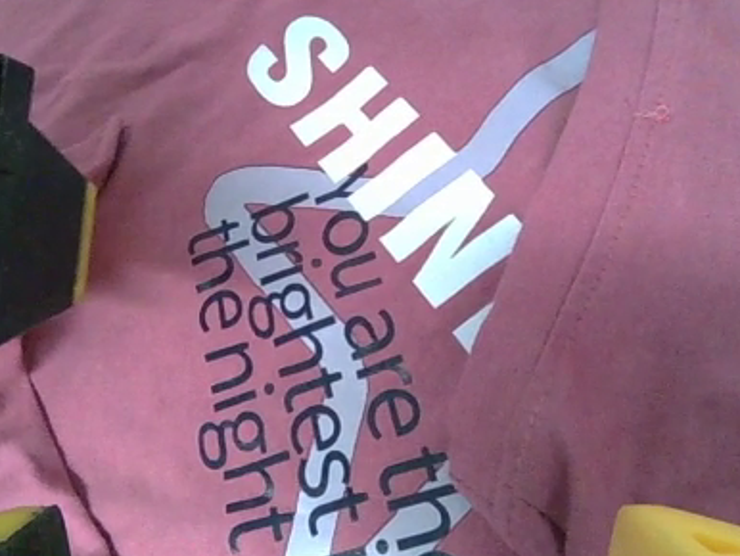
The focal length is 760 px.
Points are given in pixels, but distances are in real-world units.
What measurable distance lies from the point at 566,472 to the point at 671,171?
8.1 cm

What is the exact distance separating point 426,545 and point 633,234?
0.092m

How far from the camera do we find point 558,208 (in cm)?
20.1

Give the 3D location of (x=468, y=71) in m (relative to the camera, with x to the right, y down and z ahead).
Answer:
(0.030, -0.062, 0.227)

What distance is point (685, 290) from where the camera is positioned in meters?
0.184

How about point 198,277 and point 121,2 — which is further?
point 121,2

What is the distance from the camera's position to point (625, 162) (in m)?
0.201

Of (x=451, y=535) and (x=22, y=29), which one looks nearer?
(x=451, y=535)

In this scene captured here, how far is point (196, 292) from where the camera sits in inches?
8.85

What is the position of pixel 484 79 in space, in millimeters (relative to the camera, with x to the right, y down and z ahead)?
(34, -59, 224)

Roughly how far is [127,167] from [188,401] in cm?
8.9

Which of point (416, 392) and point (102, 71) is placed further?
point (102, 71)

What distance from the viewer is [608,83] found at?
0.211m

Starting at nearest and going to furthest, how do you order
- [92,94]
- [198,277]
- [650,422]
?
[650,422] < [198,277] < [92,94]

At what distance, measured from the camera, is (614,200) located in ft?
0.648

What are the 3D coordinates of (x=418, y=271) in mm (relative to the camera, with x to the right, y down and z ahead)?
(13, -2, 206)

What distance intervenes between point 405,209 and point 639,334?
71 mm

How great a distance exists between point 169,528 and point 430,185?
0.385 ft

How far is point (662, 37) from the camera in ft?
0.693

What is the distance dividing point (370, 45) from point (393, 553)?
15.3cm

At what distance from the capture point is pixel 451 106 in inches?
8.80

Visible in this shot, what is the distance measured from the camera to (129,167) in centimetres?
25.3

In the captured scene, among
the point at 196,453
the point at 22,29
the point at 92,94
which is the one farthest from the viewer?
the point at 22,29
